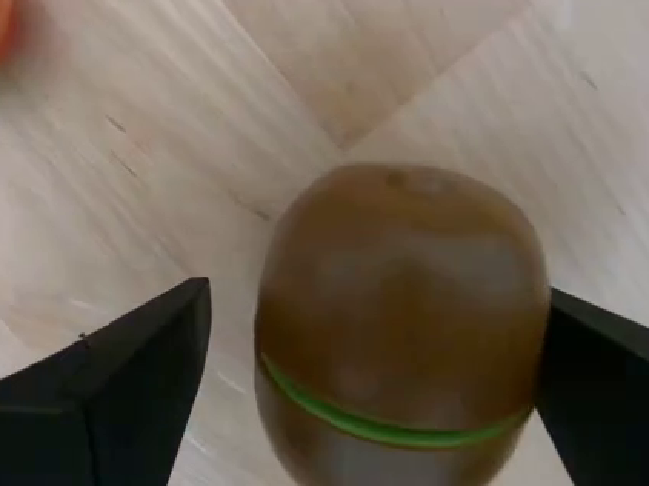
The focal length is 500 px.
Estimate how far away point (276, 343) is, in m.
0.096
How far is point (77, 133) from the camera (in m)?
0.120
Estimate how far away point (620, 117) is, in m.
0.114
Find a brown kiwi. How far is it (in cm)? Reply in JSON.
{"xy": [400, 323], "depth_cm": 8.5}
